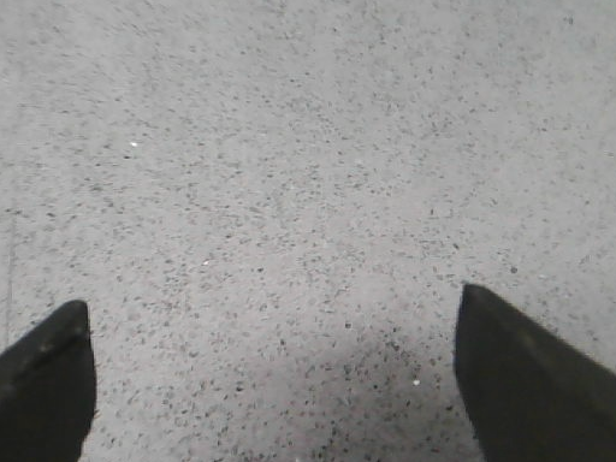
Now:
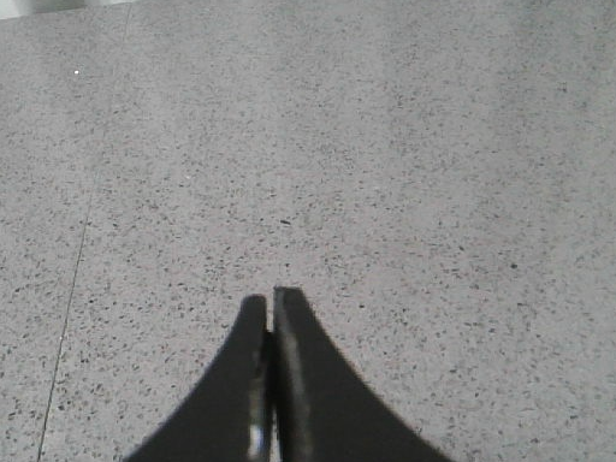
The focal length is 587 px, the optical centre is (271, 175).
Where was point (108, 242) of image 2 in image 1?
[44, 239]
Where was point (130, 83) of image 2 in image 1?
[50, 1]
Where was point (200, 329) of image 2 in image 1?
[164, 360]
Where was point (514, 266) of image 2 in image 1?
[514, 269]
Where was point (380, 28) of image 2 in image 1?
out of view
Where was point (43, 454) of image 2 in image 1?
out of view
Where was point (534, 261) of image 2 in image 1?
[536, 263]
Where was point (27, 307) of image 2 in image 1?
out of view
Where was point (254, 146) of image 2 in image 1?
[212, 99]
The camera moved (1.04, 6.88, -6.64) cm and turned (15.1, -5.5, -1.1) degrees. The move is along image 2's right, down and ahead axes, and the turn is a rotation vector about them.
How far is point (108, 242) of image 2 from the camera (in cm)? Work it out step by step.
In image 1: (44, 239)
Lens distortion: small
Corrected for the turn = (44, 239) rotated by (-15.1, 5.5, 1.1) degrees = (92, 395)
Shift in y = 395 − 242 = 153 px
Pixels from centre = 395 − 175 = 220 px
Depth = (focal length × move down − pixels from centre × move ahead) ÷ shift = (587 × 6.88 − 220 × (-6.64)) ÷ 153 = (4038.56 − (-1460.8)) ÷ 153 = 5499.36 ÷ 153 = 35.9 cm
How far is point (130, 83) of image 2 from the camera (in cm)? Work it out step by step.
In image 1: (50, 1)
Lens distortion: small
Corrected for the turn = (50, 1) rotated by (-15.1, 5.5, 1.1) degrees = (122, 160)
Shift in y = 160 − 83 = 77 px
Pixels from centre = 160 − 175 = -15 px
Depth = (focal length × move down − pixels from centre × move ahead) ÷ shift = (587 × 6.88 − (-15) × (-6.64)) ÷ 77 = (4038.56 − 99.6) ÷ 77 = 3938.96 ÷ 77 = 51.2 cm
